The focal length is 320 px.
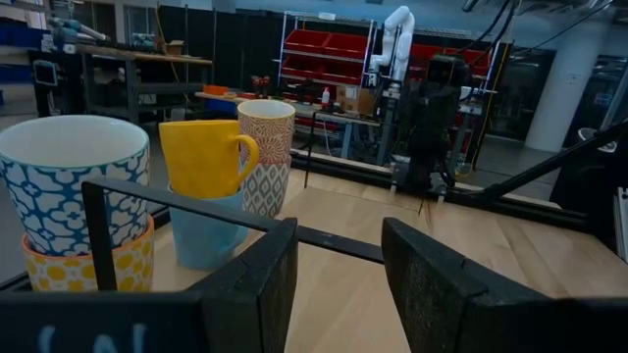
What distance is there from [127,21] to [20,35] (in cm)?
108.5

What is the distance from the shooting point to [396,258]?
0.09 m

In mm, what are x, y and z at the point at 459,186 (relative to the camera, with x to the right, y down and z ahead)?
(342, 18, 755)

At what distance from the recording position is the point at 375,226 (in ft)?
1.82

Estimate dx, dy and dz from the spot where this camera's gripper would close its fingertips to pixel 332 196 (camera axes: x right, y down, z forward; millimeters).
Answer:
(22, 16, 540)

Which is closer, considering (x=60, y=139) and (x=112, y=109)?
(x=60, y=139)

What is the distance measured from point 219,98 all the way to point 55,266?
10.657 ft

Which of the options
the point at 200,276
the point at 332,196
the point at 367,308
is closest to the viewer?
the point at 367,308

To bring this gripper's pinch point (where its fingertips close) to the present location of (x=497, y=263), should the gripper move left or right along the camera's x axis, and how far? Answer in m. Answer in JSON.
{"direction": "right", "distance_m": 0.269}

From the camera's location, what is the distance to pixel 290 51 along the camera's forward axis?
3631 mm

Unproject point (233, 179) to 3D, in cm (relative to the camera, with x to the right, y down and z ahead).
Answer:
(-9.6, 0.1, 36.9)

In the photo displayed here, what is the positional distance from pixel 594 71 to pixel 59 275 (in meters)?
5.45

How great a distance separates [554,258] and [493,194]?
7.57 inches

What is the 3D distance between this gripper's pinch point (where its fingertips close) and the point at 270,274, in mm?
47

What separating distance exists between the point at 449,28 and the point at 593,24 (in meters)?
1.71

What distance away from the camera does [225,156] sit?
35.3 centimetres

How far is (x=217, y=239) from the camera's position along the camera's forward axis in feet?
1.23

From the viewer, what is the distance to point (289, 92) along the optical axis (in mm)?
3329

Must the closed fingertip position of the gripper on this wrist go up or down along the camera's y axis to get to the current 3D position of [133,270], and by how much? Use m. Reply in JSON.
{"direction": "down", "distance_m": 0.053}

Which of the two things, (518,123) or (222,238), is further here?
(518,123)

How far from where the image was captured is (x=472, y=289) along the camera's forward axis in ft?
0.20

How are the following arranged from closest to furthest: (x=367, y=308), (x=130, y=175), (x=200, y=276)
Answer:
(x=130, y=175)
(x=367, y=308)
(x=200, y=276)

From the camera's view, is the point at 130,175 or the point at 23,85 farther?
the point at 23,85

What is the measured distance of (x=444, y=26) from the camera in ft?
13.23

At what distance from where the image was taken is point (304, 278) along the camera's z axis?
319 millimetres

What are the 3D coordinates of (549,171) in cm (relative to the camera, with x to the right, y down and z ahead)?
(48.3, -1.7, 64.9)

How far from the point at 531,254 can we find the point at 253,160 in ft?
1.61
